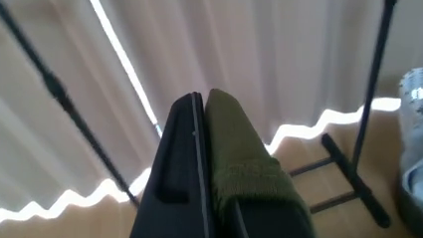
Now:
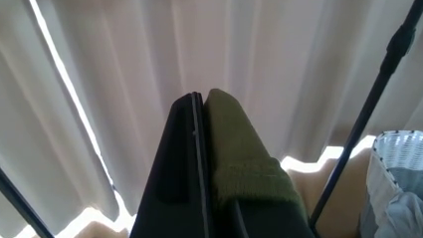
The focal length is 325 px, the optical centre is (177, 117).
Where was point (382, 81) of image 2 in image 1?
[387, 13]
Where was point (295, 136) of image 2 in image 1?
[331, 90]
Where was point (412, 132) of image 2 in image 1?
out of view
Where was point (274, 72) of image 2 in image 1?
[298, 26]
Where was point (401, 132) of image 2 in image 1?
out of view
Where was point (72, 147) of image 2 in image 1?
[129, 110]
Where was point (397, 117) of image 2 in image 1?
out of view
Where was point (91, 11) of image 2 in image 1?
out of view
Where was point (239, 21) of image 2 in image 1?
out of view
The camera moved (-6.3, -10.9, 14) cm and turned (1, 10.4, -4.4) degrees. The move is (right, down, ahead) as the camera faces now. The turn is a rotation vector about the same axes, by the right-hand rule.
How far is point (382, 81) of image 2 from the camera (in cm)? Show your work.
Same point in image 1: (387, 13)
Lens distortion: small
Corrected for the turn = (387, 13) rotated by (-1, -10.4, 4.4) degrees = (317, 41)
Shift in x = 317 − 382 = -65 px
Pixels from centre = 317 − 177 = 140 px
Depth = (focal length × move right − pixels from centre × move ahead) ÷ shift = (325 × (-6.3) − 140 × 14) ÷ (-65) = (-2047.5 − 1960) ÷ (-65) = -4007.5 ÷ (-65) = 61.7 cm
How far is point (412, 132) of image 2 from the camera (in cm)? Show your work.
Same point in image 1: out of view, so can't triangulate
Estimated depth ≈ 84.0 cm
